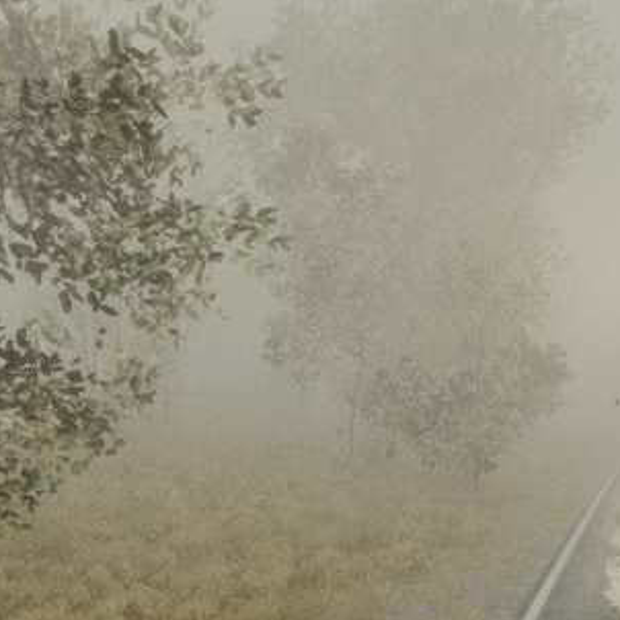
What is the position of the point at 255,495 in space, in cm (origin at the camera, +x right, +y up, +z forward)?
(-128, -445, 1504)

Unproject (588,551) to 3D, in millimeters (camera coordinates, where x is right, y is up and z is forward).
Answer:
(5929, -5134, 12897)

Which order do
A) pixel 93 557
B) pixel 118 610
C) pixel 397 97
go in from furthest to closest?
pixel 397 97 → pixel 93 557 → pixel 118 610

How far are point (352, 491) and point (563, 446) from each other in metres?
20.6

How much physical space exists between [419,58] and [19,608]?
63.7 ft

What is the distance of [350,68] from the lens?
71.8ft

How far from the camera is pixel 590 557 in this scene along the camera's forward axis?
12.4 meters

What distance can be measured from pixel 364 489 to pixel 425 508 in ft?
7.52

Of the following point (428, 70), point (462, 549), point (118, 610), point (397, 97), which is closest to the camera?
point (118, 610)

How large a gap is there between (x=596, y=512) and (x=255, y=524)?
10288 millimetres

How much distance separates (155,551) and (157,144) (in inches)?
252

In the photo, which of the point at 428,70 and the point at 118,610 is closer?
the point at 118,610

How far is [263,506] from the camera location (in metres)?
15.3

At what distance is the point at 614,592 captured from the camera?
1014cm

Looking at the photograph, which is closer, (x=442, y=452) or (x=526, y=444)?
(x=442, y=452)

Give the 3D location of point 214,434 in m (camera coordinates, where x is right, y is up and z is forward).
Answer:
(-4.07, -5.52, 28.08)

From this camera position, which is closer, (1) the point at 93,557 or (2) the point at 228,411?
(1) the point at 93,557

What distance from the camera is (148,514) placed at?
46.1ft

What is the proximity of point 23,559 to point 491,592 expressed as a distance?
776cm

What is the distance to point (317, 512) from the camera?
48.7 feet

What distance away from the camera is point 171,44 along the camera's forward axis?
8001 millimetres

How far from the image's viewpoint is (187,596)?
29.3ft

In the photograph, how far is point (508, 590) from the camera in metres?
10.5
